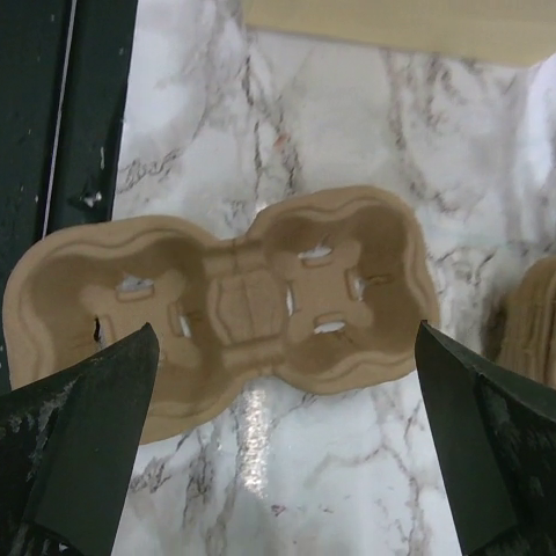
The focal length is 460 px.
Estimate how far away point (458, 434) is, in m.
0.109
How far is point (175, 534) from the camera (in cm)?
25.2
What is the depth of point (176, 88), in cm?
26.6
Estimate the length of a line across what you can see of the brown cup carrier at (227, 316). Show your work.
Actual size ~ 21.0 cm
Opposite edges: (8, 350), (432, 285)
Size in pixels = sqrt((432 - 8)**2 + (350 - 285)**2) = 429 px
